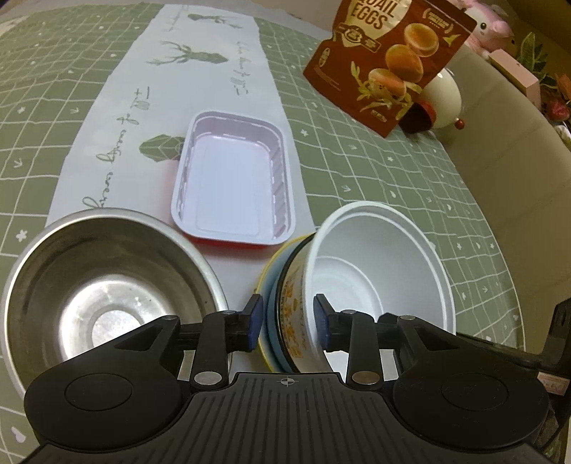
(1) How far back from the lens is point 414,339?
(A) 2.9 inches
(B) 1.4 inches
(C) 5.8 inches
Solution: (A)
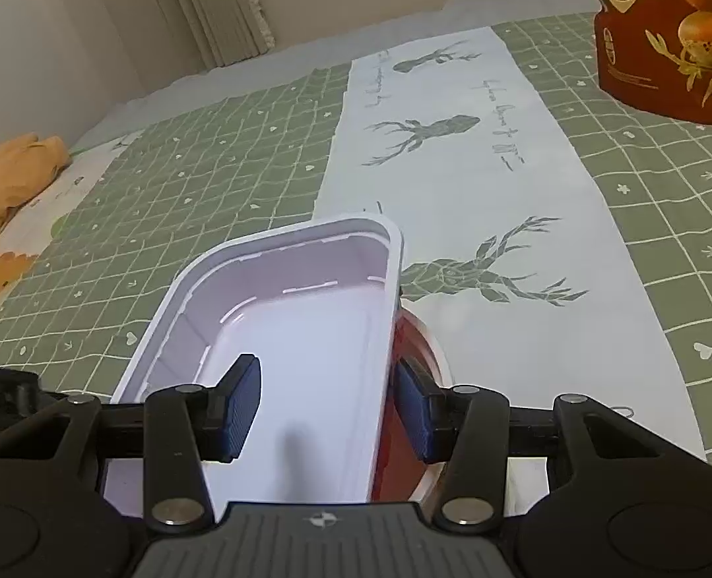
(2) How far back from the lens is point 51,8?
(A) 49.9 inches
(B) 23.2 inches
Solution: (A)
